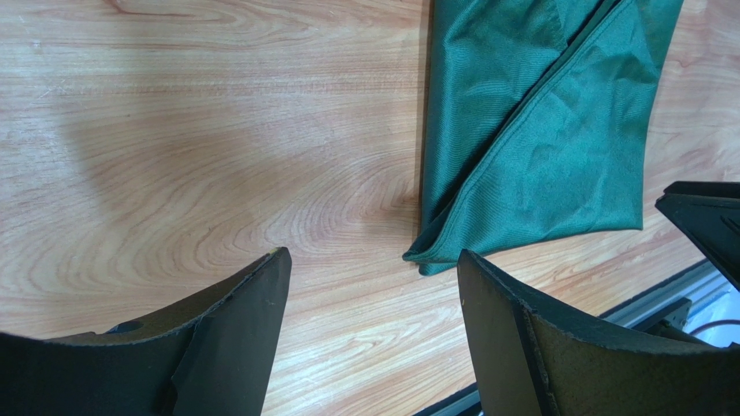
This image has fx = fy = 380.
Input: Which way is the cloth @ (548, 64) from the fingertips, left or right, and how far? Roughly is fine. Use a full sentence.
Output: To be in line with the cloth @ (548, 64), the fingertips should slide 11 cm right.
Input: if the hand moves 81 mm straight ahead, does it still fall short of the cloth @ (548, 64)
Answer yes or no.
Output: yes
